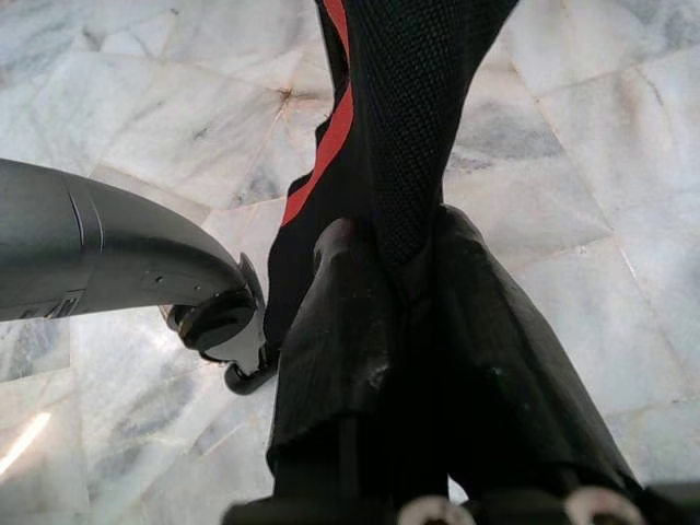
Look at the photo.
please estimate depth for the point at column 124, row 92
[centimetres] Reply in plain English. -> The depth of the point at column 124, row 92 is 103.9 cm.
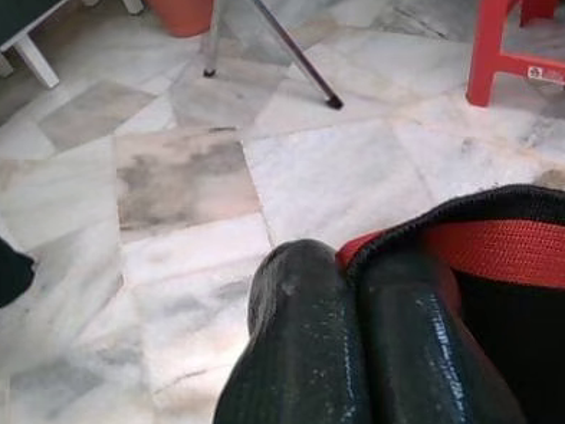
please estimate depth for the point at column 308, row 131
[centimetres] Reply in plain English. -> The depth of the point at column 308, row 131 is 125.5 cm.
